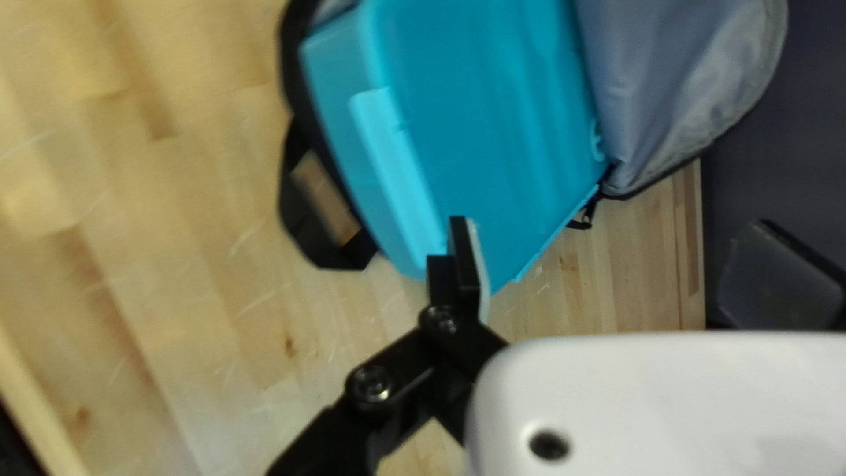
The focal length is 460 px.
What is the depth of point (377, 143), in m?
0.24
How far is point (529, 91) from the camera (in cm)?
29.9
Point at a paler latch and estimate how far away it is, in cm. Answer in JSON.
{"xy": [388, 150], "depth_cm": 23.5}
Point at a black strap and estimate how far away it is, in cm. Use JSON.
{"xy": [321, 252], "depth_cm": 35.0}
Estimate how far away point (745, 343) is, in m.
0.08
